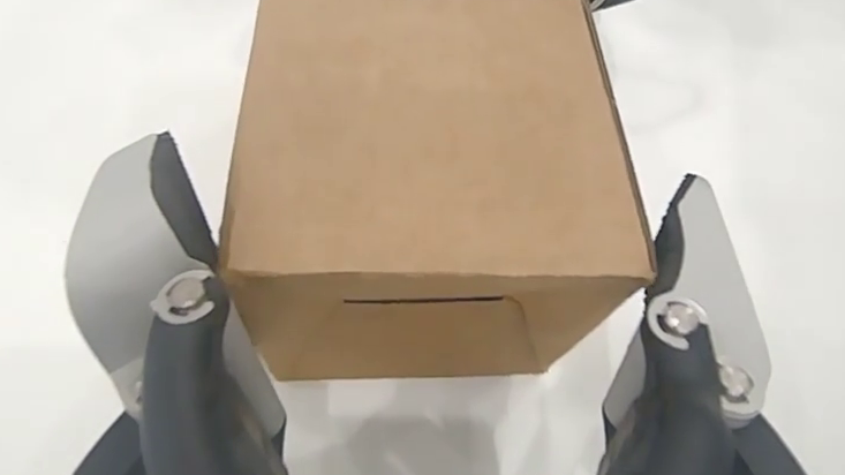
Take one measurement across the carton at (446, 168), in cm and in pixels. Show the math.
Actual span: about 7.9 cm
Endpoints: (230, 165), (633, 171)
Span in pixels = sqrt((633 - 230)^2 + (171 - 165)^2) = 403 px
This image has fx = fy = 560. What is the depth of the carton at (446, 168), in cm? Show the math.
Depth = focal length * actual span / span in pixels = 560 * 7.9 / 403 = 11.0 cm
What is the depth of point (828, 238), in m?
0.21
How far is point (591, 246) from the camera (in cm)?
10.1
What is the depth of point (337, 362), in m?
0.14
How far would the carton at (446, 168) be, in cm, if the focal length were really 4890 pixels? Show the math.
Depth = focal length * actual span / span in pixels = 4890 * 7.9 / 403 = 95.9 cm
